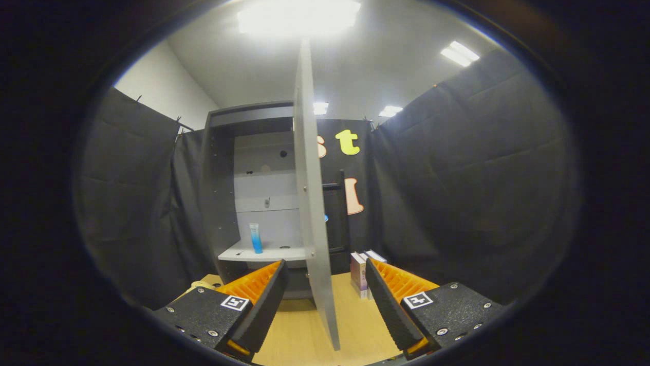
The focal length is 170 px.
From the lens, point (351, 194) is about 158.8cm away.
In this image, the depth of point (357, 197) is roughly 158.4cm.
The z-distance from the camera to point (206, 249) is 90.4cm.
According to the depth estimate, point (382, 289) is 8.8cm from the camera.
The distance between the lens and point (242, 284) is 8.5cm.
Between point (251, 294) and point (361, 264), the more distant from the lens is point (361, 264).
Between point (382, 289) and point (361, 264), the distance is 62.9cm.
